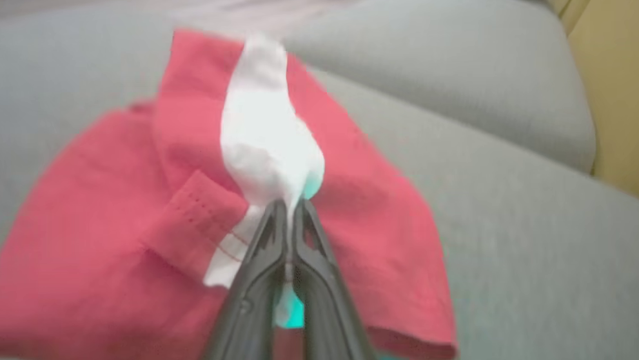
| measured depth of the surface at <406, 154> | 0.267 m. |
| measured depth of the surface at <629, 90> | 0.534 m. |
| measured depth of the surface at <529, 3> | 1.217 m. |
| measured depth of the surface at <585, 330> | 0.172 m. |
| measured depth of the surface at <558, 348> | 0.162 m. |
| measured depth of the surface at <511, 70> | 0.561 m. |
| depth of the surface at <106, 73> | 0.286 m. |
| estimated 3D distance, the surface at <106, 73> to the surface at <585, 330> | 0.404 m. |
